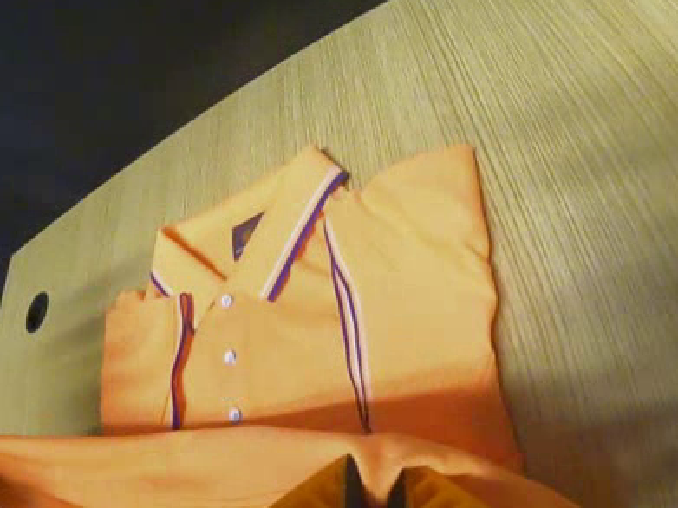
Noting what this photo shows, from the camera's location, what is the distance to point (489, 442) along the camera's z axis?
22.0cm

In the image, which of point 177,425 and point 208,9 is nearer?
point 177,425

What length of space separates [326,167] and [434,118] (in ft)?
0.258

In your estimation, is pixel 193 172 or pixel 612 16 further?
pixel 193 172

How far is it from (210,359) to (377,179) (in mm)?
166

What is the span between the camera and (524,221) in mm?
268

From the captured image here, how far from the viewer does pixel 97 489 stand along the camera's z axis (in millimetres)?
225

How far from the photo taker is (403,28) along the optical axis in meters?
0.404

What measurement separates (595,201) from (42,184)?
0.656 meters

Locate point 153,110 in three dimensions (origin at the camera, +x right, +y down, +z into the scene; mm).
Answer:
(-193, -166, 535)

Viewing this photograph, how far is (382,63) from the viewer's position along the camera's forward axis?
39.9 centimetres

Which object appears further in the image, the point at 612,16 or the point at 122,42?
the point at 122,42

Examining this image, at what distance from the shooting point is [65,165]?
24.11 inches

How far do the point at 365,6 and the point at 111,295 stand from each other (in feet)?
1.211

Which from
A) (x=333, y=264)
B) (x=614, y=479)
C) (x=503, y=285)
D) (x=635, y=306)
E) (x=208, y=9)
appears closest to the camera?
(x=614, y=479)

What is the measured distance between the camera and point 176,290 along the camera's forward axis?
39.3 centimetres

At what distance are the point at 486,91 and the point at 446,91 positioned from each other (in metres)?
0.031

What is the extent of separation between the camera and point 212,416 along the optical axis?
12.70 inches

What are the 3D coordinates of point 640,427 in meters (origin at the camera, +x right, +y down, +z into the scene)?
(0.120, 0.081, 0.190)

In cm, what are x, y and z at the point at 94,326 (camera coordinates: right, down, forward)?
(-22.5, 7.7, 47.4)

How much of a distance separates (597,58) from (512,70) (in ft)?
0.182

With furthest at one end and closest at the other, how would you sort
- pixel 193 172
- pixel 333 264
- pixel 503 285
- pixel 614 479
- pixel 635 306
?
pixel 193 172 → pixel 333 264 → pixel 503 285 → pixel 635 306 → pixel 614 479

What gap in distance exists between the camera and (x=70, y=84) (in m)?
0.484
